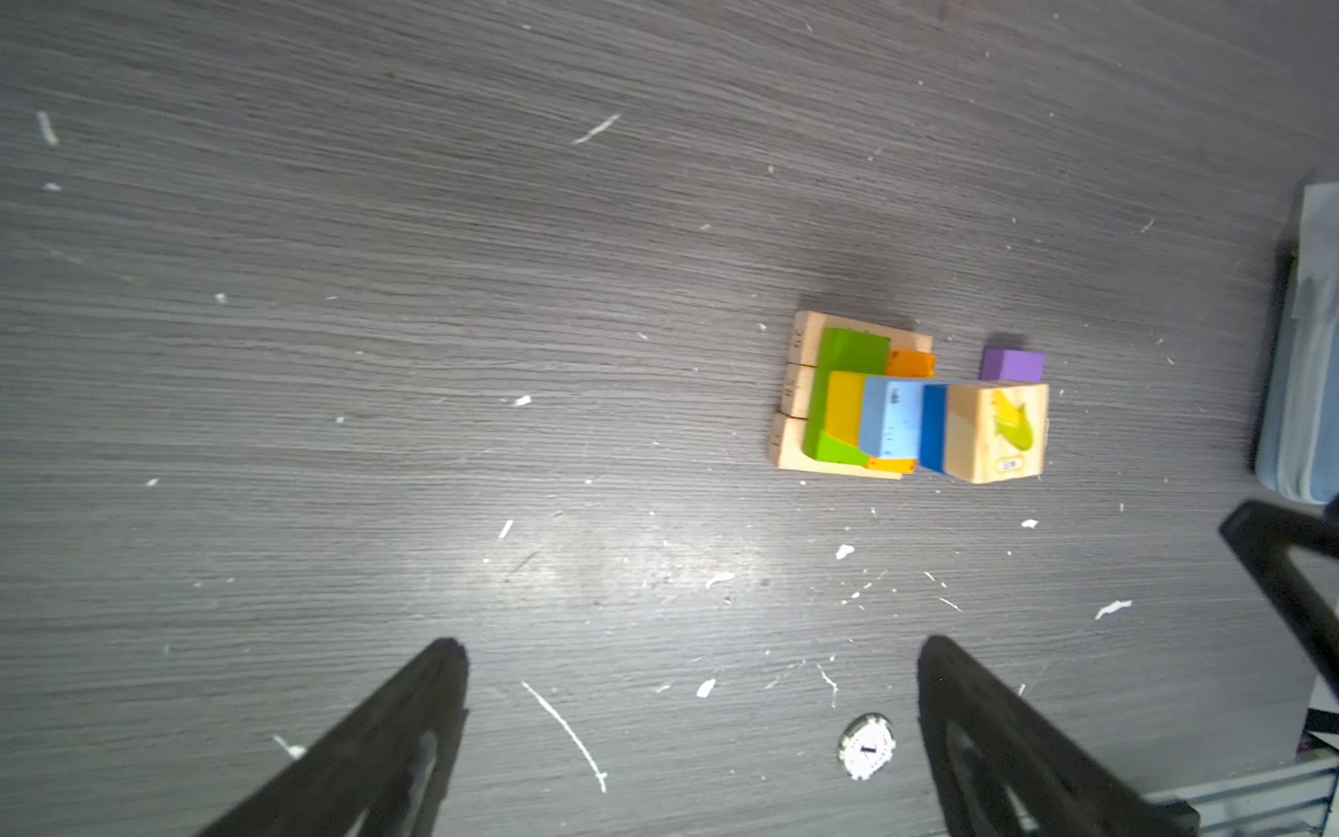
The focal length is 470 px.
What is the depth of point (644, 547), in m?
0.238
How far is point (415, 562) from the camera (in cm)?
21.1
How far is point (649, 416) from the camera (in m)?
0.229
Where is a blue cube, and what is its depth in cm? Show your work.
Position in the image: (895, 396)
Opposite edges: (888, 458), (895, 378)
Size in pixels = sqrt((895 - 888)^2 + (458 - 378)^2) = 80 px
Real size ≈ 2.9 cm
Distance from the camera = focal length * real size / size in pixels = 470 * 2.9 / 80 = 17.0 cm
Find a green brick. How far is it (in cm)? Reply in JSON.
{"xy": [848, 350], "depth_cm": 22.0}
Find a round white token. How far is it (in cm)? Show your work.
Position in the image: (867, 745)
Opposite edges: (842, 765), (891, 725)
Size in pixels = sqrt((891 - 842)^2 + (765 - 725)^2) = 63 px
Real size ≈ 3.8 cm
Distance from the camera = focal length * real size / size in pixels = 470 * 3.8 / 63 = 28.3 cm
